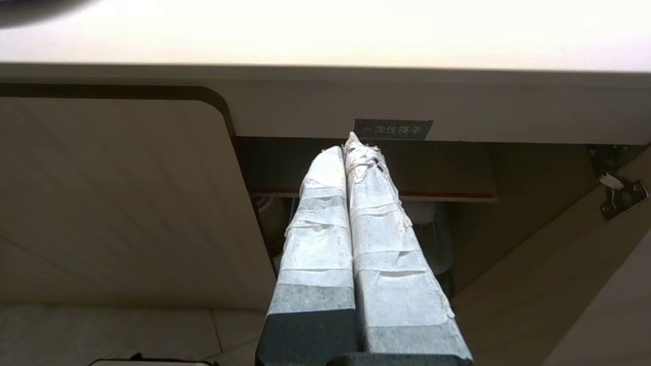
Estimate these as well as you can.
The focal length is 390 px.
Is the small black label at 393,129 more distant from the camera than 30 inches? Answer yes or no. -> No.
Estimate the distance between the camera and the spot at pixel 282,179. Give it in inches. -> Approx. 28.0 inches.
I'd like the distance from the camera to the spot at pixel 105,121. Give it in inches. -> Approx. 12.9 inches.
